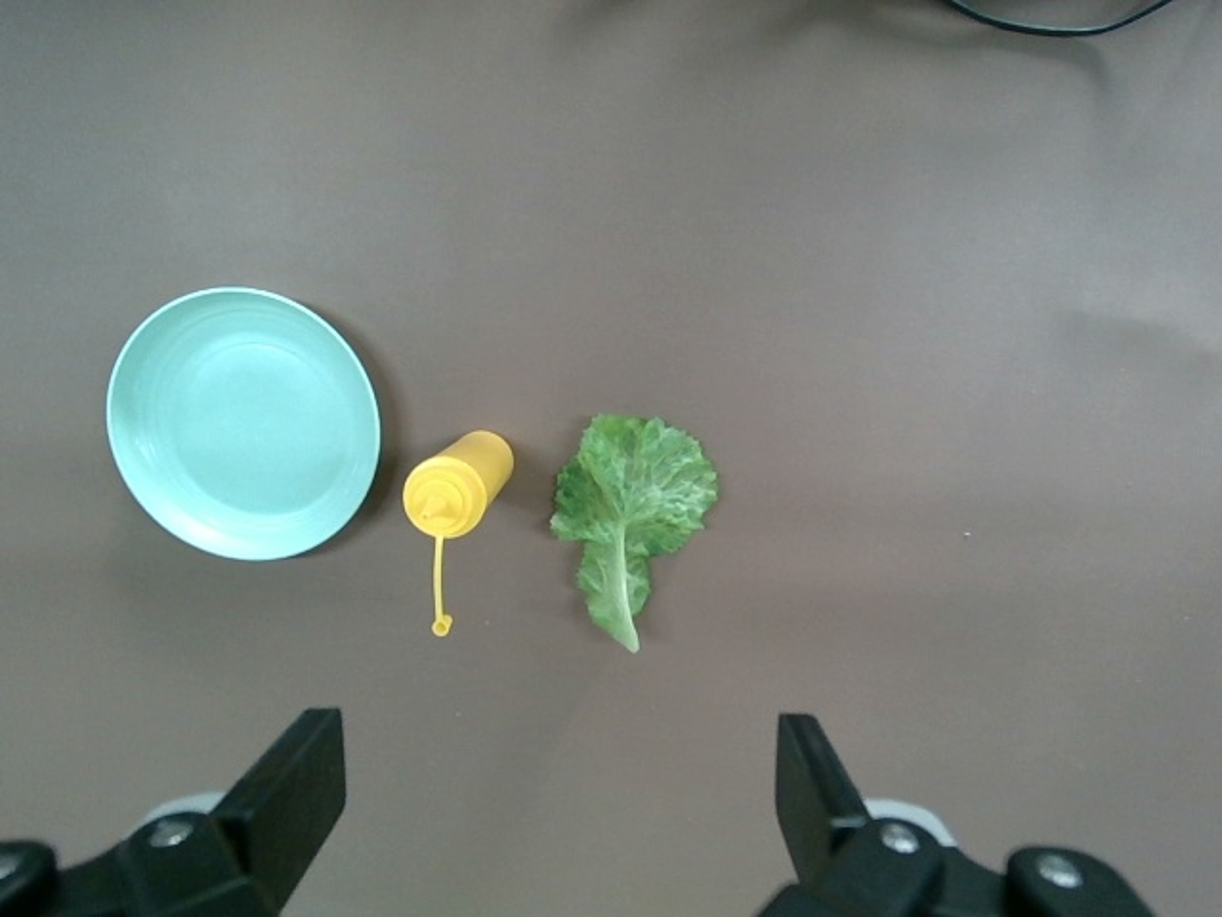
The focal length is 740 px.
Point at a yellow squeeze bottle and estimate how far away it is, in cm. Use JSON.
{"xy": [451, 486], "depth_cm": 41.5}
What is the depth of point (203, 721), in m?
0.602
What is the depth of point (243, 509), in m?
0.565
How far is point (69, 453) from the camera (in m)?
0.563
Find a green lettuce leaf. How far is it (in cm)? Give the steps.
Pixel: (638, 486)
Endpoints: (583, 590), (670, 427)
Size in pixels = sqrt((670 - 583)^2 + (590 - 427)^2) = 185 px
Physical size: about 13.9 cm
Distance = focal length * physical size / size in pixels = 740 * 13.9 / 185 = 55.6 cm
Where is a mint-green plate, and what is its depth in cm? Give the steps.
Pixel: (243, 430)
Endpoints: (107, 423), (379, 423)
Size in pixels = 379 - 107 = 272 px
Physical size: about 19.9 cm
Distance = focal length * physical size / size in pixels = 740 * 19.9 / 272 = 54.1 cm
